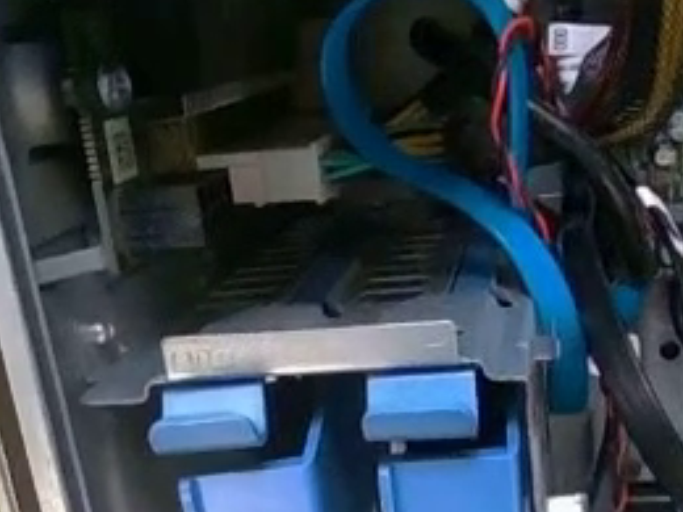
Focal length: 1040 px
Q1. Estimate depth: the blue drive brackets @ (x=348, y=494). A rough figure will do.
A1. 17 centimetres

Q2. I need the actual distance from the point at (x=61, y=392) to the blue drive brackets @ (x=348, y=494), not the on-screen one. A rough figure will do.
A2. 5 centimetres

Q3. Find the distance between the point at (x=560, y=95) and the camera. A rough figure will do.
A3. 21 centimetres

